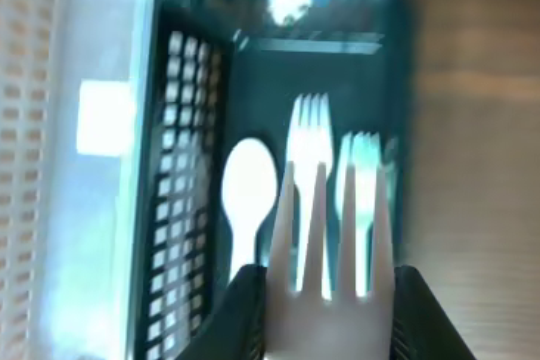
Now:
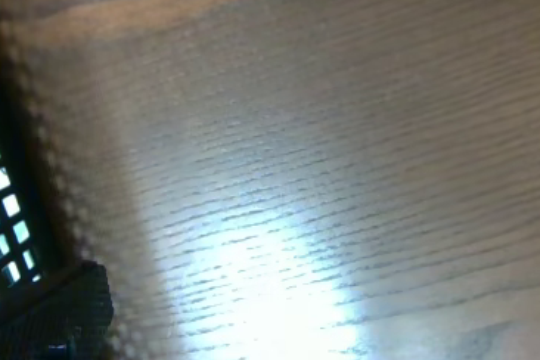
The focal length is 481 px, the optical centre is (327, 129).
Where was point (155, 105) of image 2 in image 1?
[492, 156]
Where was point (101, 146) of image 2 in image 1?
[439, 174]
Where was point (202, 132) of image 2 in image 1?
[521, 186]
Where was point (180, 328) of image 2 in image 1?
hidden
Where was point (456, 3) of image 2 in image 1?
out of view
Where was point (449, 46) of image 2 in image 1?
out of view
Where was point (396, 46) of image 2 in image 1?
out of view
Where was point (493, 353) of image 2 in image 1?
out of view
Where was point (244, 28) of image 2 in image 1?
out of view
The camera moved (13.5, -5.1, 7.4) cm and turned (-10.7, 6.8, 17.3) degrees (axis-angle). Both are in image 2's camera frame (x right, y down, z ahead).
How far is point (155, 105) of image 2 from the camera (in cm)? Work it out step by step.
Same point in image 1: (492, 156)
Lens distortion: small
With the camera's turn undone = (492, 156) rotated by (10.7, -6.8, -17.3) degrees = (420, 26)
Shift in x = 420 - 155 = 265 px
Pixels from centre = 420 - 327 = 93 px
Depth = (focal length * move right - pixels from centre * move ahead) / shift = (481 * 13.5 - 93 * 7.4) / 265 = (6493.5 - 688.2) / 265 = 5805.3 / 265 = 21.9 cm
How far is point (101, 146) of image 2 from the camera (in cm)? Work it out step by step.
Same point in image 1: (439, 174)
Lens distortion: small
With the camera's turn undone = (439, 174) rotated by (10.7, -6.8, -17.3) degrees = (376, 59)
Shift in x = 376 - 101 = 275 px
Pixels from centre = 376 - 327 = 49 px
Depth = (focal length * move right - pixels from centre * move ahead) / shift = (481 * 13.5 - 49 * 7.4) / 275 = (6493.5 - 362.6) / 275 = 6130.9 / 275 = 22.3 cm
